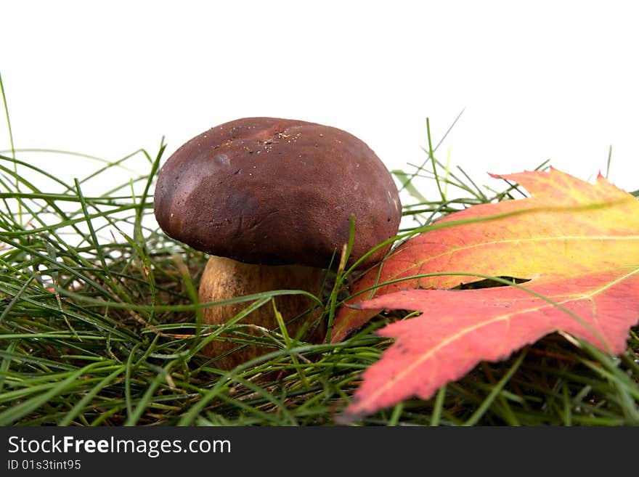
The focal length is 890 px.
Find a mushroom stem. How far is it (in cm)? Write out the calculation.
Location: (264, 316)
Edge pixels: (203, 313), (319, 290)
Span in the image = √((319 − 203)² + (313 − 290)²) = 118 px
Physical span ≈ 4.1 cm
Distance from the camera = focal length × physical span ÷ span in the image = 890 × 4.1 ÷ 118 = 30.9 cm
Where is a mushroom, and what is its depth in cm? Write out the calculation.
Location: (274, 213)
Edge pixels: (195, 248), (383, 165)
Span in the image = √((383 − 195)² + (248 − 165)²) = 206 px
Physical span ≈ 6.3 cm
Distance from the camera = focal length × physical span ÷ span in the image = 890 × 6.3 ÷ 206 = 27.2 cm
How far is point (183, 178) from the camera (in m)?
0.28
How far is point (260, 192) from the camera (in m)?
0.27
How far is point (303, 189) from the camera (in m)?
0.27
